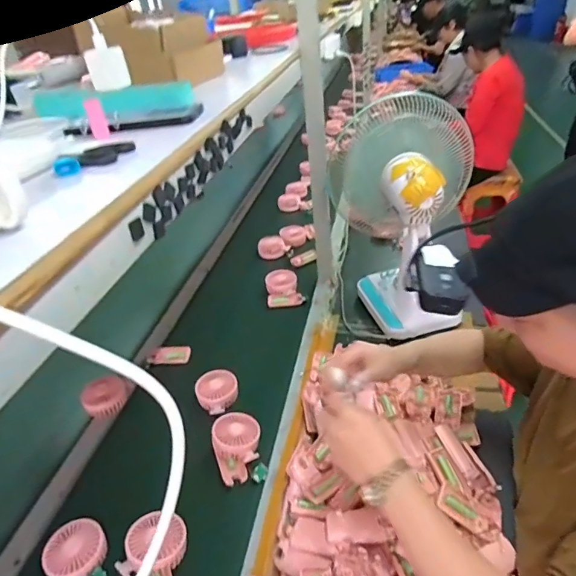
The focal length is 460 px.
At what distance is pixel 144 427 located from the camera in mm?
1051

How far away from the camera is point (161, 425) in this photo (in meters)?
1.06

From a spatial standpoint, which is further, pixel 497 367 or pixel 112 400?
pixel 112 400

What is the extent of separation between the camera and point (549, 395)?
0.67m

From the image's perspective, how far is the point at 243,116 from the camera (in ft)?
2.08

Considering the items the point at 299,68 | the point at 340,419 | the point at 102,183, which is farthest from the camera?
the point at 299,68

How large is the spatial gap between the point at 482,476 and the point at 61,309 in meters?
0.73

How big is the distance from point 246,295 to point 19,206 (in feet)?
3.67

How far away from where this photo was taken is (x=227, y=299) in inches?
55.57

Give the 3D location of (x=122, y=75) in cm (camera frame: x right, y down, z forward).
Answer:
(-23.1, -29.6, 63.4)

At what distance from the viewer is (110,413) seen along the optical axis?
1.01m

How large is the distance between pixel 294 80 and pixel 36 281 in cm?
95.4

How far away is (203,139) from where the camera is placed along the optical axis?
49.7cm

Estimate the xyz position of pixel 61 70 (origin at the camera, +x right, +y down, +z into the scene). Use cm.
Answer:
(-49.1, -47.1, 98.9)

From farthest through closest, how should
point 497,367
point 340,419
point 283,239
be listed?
1. point 283,239
2. point 497,367
3. point 340,419

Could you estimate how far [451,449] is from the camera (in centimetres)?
77.7

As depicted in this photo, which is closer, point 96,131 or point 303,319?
point 96,131

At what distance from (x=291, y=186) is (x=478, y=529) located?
162.1 cm

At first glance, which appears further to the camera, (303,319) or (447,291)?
(303,319)

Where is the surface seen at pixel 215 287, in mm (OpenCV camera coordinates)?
(-235, -3, 1484)

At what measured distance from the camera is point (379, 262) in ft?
4.77

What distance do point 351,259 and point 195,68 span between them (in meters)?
0.90

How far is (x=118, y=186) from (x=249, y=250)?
1241mm
